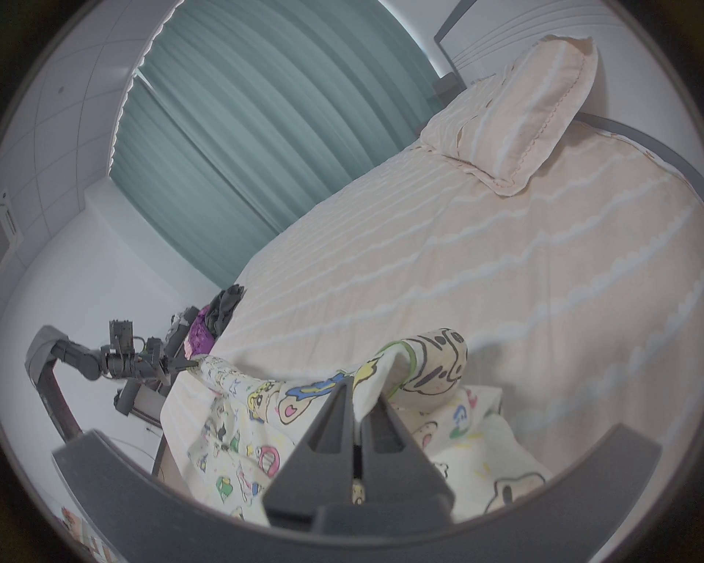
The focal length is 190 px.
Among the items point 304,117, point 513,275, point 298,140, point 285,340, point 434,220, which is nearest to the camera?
point 513,275

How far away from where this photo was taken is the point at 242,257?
1972mm

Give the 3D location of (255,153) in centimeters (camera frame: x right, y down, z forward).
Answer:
(-77.1, -102.6, 123.3)

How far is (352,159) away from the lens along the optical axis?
1.24m

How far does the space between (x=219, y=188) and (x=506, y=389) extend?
2.12 meters

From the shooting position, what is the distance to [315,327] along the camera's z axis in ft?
1.00

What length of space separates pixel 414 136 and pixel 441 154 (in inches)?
36.41

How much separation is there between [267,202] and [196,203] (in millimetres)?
853

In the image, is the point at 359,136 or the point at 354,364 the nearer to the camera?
the point at 354,364

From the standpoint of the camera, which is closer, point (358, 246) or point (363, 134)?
point (358, 246)

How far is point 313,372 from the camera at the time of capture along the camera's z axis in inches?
9.38

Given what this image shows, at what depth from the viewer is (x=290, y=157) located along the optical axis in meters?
1.25

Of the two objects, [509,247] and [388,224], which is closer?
[509,247]

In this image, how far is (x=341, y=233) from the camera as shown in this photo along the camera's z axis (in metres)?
0.54

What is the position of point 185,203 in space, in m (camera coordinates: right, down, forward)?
(-1.766, -0.825, 1.519)

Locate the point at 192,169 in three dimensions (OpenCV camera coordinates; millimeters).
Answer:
(-1496, -1053, 1282)

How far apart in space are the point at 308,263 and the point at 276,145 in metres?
1.26

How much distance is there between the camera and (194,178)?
4.422 feet

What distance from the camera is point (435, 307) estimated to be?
0.20 metres

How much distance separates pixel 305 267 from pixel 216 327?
0.50 meters

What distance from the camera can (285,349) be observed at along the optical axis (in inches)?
12.48

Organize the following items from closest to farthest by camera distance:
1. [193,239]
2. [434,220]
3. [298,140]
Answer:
1. [434,220]
2. [298,140]
3. [193,239]

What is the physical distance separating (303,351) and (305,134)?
1.46m
